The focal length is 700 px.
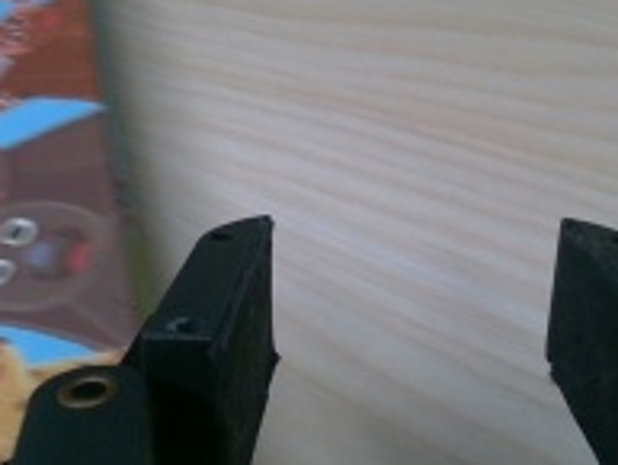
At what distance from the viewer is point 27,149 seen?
0.514 ft

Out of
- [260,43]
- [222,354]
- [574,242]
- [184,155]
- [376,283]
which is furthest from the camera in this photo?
[260,43]

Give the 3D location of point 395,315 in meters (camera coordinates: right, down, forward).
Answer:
(0.019, 0.018, 0.153)

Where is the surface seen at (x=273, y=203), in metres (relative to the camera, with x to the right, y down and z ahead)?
(-0.009, -0.007, 0.175)

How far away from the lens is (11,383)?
0.406 feet

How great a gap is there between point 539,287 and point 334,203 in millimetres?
53

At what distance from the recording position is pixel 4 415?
121 millimetres

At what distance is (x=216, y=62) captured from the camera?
0.21 metres

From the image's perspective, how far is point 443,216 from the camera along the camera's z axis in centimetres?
16.5

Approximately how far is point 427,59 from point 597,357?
128 mm

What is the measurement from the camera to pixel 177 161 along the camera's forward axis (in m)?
0.19

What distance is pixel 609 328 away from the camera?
0.262ft

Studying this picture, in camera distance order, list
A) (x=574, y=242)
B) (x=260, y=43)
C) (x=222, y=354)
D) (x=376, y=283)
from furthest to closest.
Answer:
(x=260, y=43) > (x=376, y=283) > (x=574, y=242) > (x=222, y=354)

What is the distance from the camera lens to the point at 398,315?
15.3 cm

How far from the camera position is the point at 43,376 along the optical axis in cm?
12.4

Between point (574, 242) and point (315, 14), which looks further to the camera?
point (315, 14)

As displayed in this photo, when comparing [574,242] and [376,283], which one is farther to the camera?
[376,283]

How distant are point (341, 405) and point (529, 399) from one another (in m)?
0.04

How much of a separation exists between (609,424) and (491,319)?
0.07 m

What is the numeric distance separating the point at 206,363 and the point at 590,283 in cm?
4.8

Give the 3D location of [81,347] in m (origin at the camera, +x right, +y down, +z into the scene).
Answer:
(-0.040, 0.020, 0.126)

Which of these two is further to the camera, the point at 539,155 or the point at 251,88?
the point at 251,88

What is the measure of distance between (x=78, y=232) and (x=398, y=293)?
0.226 ft
